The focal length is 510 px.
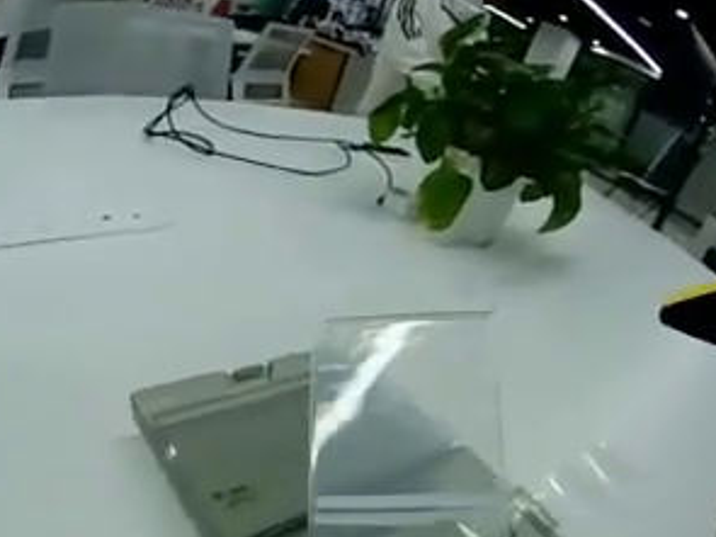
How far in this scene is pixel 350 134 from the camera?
3.681 ft

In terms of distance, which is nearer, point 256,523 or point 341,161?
point 256,523

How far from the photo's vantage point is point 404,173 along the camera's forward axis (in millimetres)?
945

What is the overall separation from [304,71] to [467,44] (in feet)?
13.51

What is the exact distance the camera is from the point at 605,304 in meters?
0.72

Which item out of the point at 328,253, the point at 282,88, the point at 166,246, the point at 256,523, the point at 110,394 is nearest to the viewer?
the point at 256,523

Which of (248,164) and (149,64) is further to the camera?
(149,64)

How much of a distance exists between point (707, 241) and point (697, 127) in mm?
3656

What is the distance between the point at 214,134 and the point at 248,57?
191.3cm

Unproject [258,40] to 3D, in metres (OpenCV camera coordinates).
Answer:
(-0.533, -1.210, 2.472)

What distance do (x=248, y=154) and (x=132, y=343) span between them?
20.11 inches

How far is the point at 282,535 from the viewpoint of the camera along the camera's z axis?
0.683 ft

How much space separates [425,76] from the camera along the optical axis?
30.95 inches

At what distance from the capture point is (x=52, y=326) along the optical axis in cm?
33.0

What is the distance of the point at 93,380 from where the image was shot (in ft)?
0.99

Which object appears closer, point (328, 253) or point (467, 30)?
point (328, 253)

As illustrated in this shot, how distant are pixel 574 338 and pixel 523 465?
270 millimetres

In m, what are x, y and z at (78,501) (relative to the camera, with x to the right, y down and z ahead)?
(-0.152, 0.114, 0.221)

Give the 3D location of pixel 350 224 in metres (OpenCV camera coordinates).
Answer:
(-0.010, -0.056, 0.656)

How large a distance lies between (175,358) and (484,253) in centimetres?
49.8

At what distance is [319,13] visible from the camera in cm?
490.4

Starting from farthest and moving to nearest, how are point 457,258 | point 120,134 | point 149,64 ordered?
point 149,64 > point 120,134 > point 457,258

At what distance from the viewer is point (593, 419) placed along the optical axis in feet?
1.43
